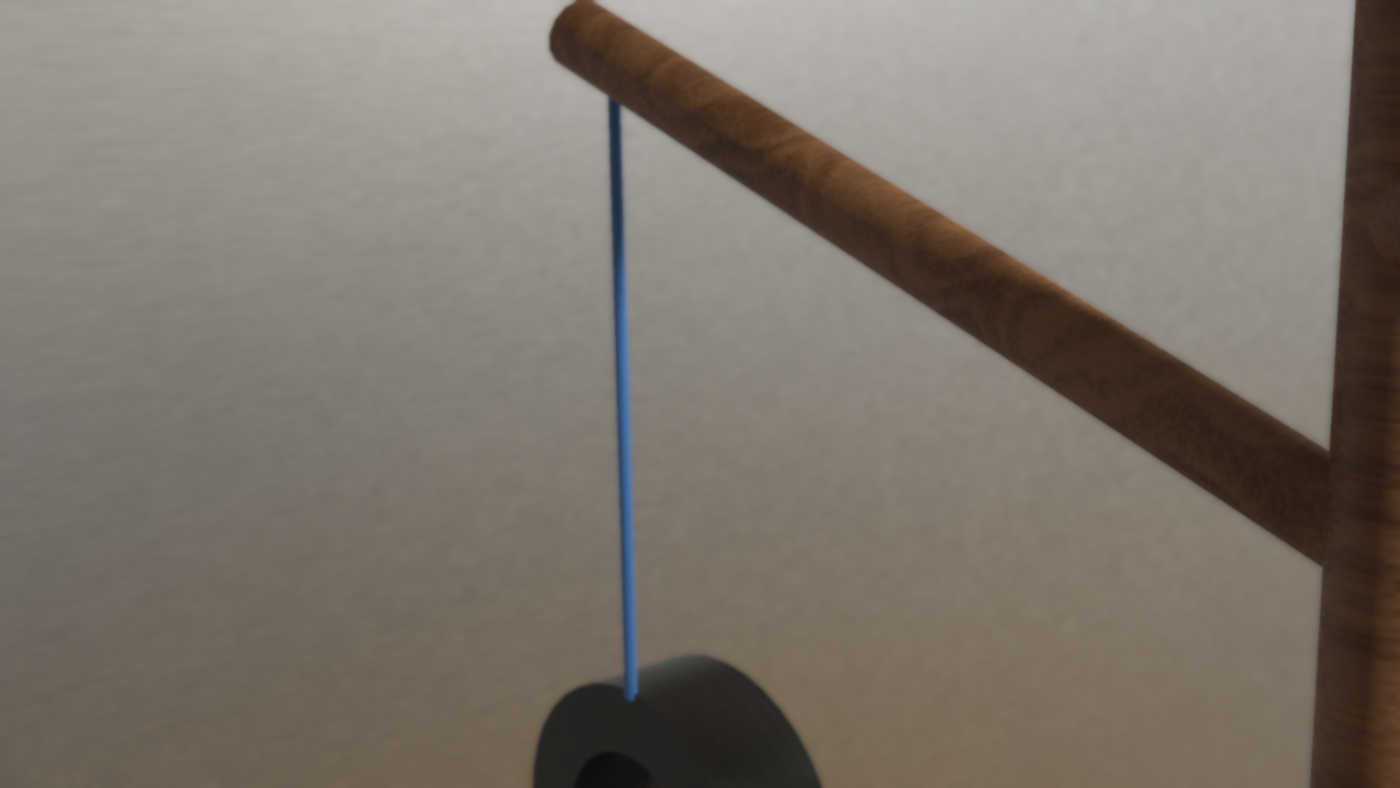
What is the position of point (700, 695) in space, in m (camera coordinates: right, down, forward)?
(0.000, 0.046, 0.288)

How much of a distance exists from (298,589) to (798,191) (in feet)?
1.31

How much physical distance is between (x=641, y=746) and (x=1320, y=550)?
129mm

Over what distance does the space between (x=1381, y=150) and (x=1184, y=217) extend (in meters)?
0.92

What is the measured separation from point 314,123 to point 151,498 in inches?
4.92

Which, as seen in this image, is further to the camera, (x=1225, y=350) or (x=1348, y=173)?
(x=1225, y=350)

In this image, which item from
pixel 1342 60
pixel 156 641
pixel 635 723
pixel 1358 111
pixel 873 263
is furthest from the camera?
pixel 1342 60

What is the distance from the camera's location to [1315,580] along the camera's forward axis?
1.29 metres

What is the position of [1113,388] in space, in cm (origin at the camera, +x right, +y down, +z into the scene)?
(4.5, -0.1, 20.2)

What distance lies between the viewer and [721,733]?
11.08 inches

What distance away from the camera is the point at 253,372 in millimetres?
574

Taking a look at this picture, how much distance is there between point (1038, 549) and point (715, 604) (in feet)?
0.88

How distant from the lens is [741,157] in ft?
0.79

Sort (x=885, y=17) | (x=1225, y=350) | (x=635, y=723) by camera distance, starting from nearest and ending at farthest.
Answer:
(x=635, y=723) → (x=885, y=17) → (x=1225, y=350)

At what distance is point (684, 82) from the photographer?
0.819 feet

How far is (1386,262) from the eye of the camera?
174 millimetres

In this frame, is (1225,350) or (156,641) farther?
(1225,350)

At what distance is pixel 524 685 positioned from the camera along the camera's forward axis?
686mm

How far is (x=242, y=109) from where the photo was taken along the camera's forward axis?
55.8cm

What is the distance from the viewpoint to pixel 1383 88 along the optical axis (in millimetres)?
171

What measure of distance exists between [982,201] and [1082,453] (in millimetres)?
180

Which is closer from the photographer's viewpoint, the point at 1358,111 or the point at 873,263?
the point at 1358,111

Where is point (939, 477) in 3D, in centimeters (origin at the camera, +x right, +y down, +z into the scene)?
(11.4, 4.0, 89.2)
